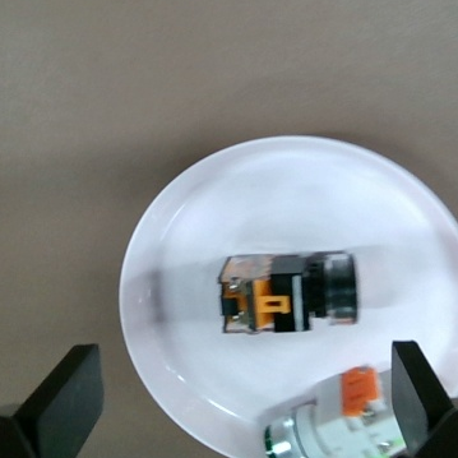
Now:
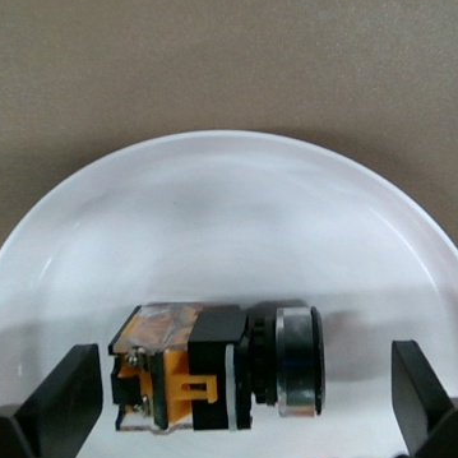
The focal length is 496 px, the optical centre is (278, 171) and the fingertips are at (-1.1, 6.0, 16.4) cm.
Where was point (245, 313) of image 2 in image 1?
[304, 258]
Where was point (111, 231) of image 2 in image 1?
[209, 207]
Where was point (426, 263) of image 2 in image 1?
[427, 222]
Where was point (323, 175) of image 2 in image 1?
[355, 164]
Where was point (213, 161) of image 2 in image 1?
[278, 157]
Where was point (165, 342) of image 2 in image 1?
[253, 275]
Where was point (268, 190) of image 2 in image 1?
[317, 175]
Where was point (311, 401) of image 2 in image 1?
[351, 314]
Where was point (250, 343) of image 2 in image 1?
[310, 275]
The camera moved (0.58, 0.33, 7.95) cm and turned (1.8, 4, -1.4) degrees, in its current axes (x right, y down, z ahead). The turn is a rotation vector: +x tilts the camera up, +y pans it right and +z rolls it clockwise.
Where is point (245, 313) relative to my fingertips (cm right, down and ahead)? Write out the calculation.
Match in image 1: (304, 258)
Lens distortion: small
Without the rotation = (304, 258) rotated by (-1.8, -4, 1.4) degrees = (267, 274)
Shift in y = 274 − 313 = -39 px
Pixels from centre = 274 − 171 = 103 px
Depth = (focal length × move down − pixels from centre × move ahead) ÷ shift = (496 × 0.33 − 103 × 7.95) ÷ (-39) = (163.68 − 818.85) ÷ (-39) = -655.17 ÷ (-39) = 16.8 cm
Right of the camera = (x − centre x) × depth ÷ focal length = (245 − 278) × 16.8 ÷ 496 = -1.1 cm
Down from the camera = (y − centre y) × depth ÷ focal length = (313 − 171) × 16.8 ÷ 496 = 4.8 cm
From the fingertips = (right, down, depth) − fingertips = (-1.1, 4.8, 16.8) − (-1.1, 6.0, 16.4) = (0.0, -1.2, 0.4) cm
Would closing now pinch that exact spot? maybe
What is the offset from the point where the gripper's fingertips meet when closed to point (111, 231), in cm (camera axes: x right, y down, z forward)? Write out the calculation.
Match in image 1: (209, 207)
Lens distortion: small
Without the rotation = (209, 207) rotated by (-1.8, -4, 1.4) degrees = (172, 221)
Shift in x = 172 − 111 = 61 px
Pixels from centre = 172 − 278 = -106 px
Depth = (focal length × move right − pixels from centre × move ahead) ÷ shift = (496 × 0.58 − (-106) × 7.95) ÷ 61 = (287.68 − (-842.7)) ÷ 61 = 1130.38 ÷ 61 = 18.5 cm
Right of the camera = (x − centre x) × depth ÷ focal length = (111 − 278) × 18.5 ÷ 496 = -6.2 cm
Down from the camera = (y − centre y) × depth ÷ focal length = (231 − 171) × 18.5 ÷ 496 = 2.2 cm
From the fingertips = (right, down, depth) − fingertips = (-6.2, 2.2, 18.5) − (-1.1, 6.0, 16.4) = (-5.1, -3.8, 2.1) cm
Would closing now pinch that exact spot? no
